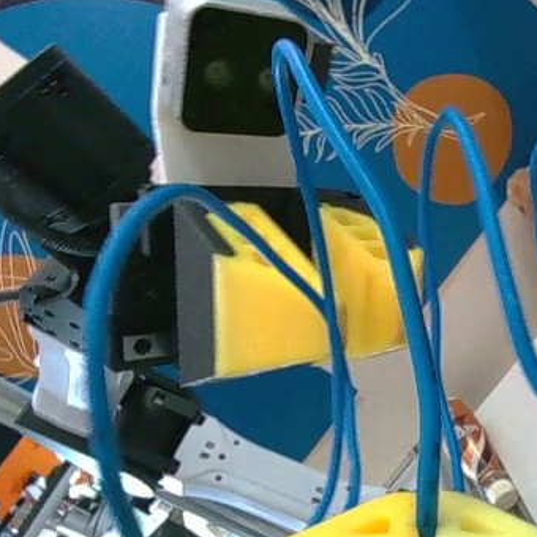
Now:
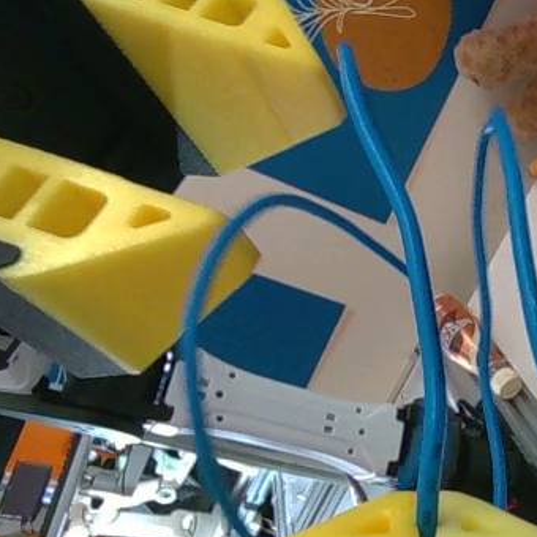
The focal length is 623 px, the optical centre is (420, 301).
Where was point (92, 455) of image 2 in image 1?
[71, 492]
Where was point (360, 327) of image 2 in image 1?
[363, 419]
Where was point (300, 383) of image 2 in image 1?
[297, 458]
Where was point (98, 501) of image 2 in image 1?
out of view
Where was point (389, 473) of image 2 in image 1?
out of view
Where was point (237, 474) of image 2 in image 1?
out of view
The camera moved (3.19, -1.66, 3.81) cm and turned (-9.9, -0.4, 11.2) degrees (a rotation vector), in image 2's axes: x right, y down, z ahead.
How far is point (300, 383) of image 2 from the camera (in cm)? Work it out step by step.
Same point in image 1: (297, 458)
Lens distortion: small
With the camera's turn undone = (297, 458) rotated by (9.9, 0.4, -11.2) degrees = (327, 367)
Disparity in x = 327 − 300 = 27 px
Pixels from centre = 327 − 420 = -93 px
Depth = (focal length × move right − pixels from centre × move ahead) / disparity = (623 × 3.19 − (-93) × 3.81) / 27 = (1987.37 − (-354.33)) / 27 = 2341.7 / 27 = 86.7 cm
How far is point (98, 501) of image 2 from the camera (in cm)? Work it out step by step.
Same point in image 1: out of view, so can't triangulate
Depth ≈ 100.1 cm
